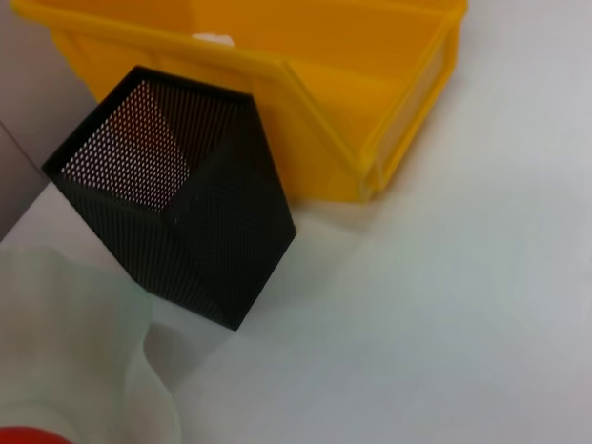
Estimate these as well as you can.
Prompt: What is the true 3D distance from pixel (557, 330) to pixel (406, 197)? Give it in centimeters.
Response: About 10.9 cm

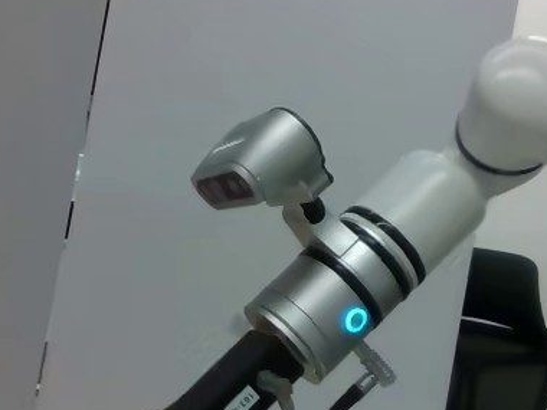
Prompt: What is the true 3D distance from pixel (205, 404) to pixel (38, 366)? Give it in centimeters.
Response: About 43.7 cm

